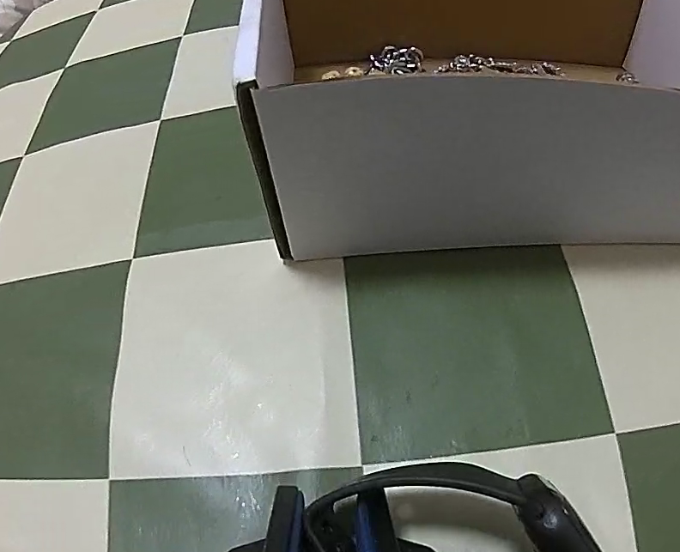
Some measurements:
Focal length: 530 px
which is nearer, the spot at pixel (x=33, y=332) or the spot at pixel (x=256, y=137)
The spot at pixel (x=256, y=137)
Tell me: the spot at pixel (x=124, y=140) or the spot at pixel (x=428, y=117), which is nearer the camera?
The spot at pixel (x=428, y=117)
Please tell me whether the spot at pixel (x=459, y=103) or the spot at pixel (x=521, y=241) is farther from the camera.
The spot at pixel (x=521, y=241)
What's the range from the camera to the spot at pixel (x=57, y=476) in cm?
About 13 centimetres
